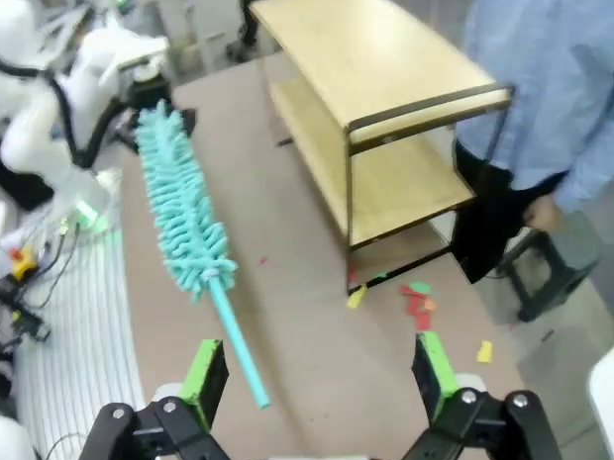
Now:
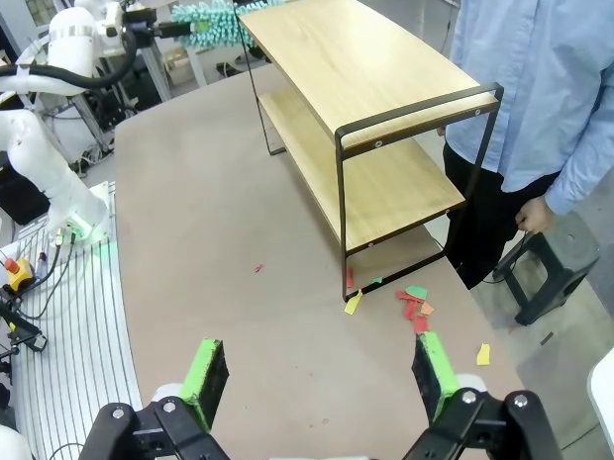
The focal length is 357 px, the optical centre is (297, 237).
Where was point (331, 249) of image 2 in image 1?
[336, 244]
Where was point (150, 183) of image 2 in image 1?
hidden
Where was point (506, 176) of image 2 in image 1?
[516, 174]
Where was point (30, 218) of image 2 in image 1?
[36, 203]
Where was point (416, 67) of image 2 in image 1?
[427, 63]
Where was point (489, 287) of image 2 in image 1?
[492, 283]
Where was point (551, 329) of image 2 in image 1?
[551, 327]
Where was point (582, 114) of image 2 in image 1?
[594, 113]
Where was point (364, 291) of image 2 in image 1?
[368, 285]
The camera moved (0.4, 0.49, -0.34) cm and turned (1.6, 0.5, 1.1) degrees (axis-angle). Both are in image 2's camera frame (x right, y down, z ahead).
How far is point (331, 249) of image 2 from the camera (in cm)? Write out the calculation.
In image 1: (336, 244)
Lens distortion: small
Without the rotation = (336, 244) rotated by (-1.6, -0.5, -1.1) degrees = (333, 253)
Parallax in y = 253 − 249 = 4 px, too small to triangulate
Depth ≈ 65.4 cm
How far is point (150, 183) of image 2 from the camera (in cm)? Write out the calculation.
In image 1: hidden, so can't triangulate
Depth ≈ 81.8 cm
